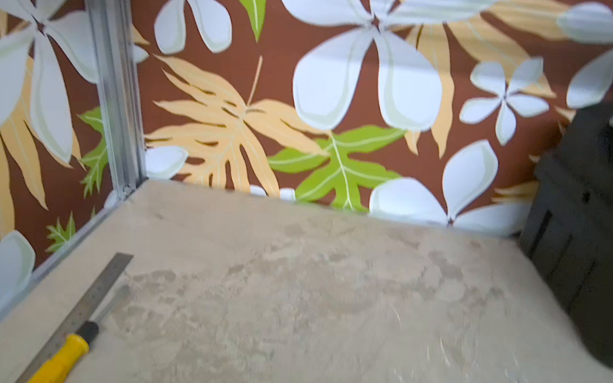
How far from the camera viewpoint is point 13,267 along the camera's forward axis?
36.2 cm

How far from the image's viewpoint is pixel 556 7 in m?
0.415

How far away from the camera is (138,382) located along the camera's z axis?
0.851ft

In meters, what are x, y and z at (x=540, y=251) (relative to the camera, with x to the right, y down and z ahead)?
(0.267, 0.066, 0.433)

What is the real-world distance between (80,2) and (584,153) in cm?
56.4

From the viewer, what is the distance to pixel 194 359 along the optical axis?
0.922 ft

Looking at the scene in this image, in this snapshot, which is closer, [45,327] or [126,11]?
[45,327]

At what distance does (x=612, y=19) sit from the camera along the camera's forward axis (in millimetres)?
415

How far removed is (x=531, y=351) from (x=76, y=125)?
53.7 centimetres

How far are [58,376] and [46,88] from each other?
283mm

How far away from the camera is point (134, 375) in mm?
263

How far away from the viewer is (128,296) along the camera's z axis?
32.7cm

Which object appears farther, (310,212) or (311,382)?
(310,212)

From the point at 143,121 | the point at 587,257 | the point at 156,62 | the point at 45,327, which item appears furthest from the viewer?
the point at 143,121

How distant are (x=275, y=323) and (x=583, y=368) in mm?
272

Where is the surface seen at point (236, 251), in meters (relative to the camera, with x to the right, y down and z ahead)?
(-0.080, 0.064, 0.402)

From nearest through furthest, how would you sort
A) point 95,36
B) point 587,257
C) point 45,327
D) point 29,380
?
point 29,380
point 45,327
point 587,257
point 95,36

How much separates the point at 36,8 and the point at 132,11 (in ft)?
0.405

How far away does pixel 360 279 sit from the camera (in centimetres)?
38.8

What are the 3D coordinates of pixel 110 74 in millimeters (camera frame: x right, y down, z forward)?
(-256, -142, 465)

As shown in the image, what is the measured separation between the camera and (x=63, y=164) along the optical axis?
0.418 metres

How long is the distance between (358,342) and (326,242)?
137mm

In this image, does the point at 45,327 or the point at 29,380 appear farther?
the point at 45,327
